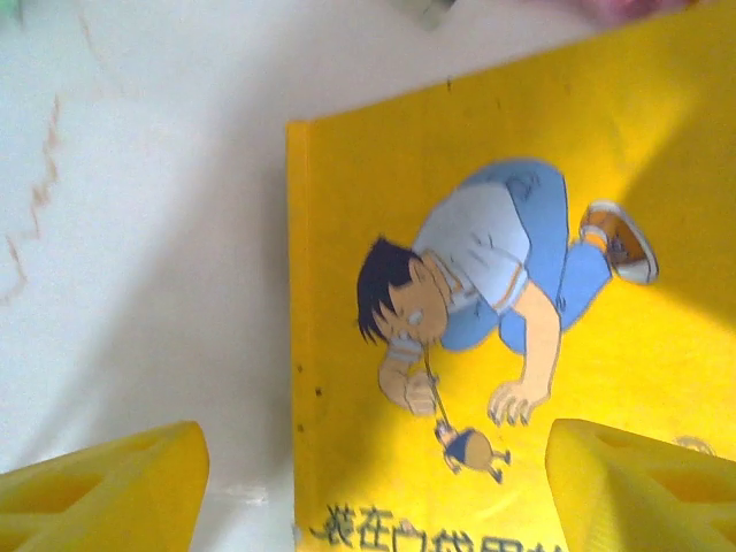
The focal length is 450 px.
> How far into the scene is pixel (306, 373), counting from the camera? Answer in cm. Format: JSON
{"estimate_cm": 17.4}
> What distance is pixel (382, 326) from the camera at? Answer in cm. Format: JSON
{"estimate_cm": 15.4}
> In this picture, how far from the camera is pixel (200, 142)? Answer in cm. Format: JSON
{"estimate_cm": 20.4}
> How much distance separates the camera from pixel (274, 55)? Answer in cm. Format: JSON
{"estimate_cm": 21.5}
> camera to pixel (538, 104) distance pls
Answer in cm. Format: JSON
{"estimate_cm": 12.5}
> If I'm looking through this camera, how far away is pixel (473, 83)? Answer in cm. Format: JSON
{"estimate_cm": 13.5}
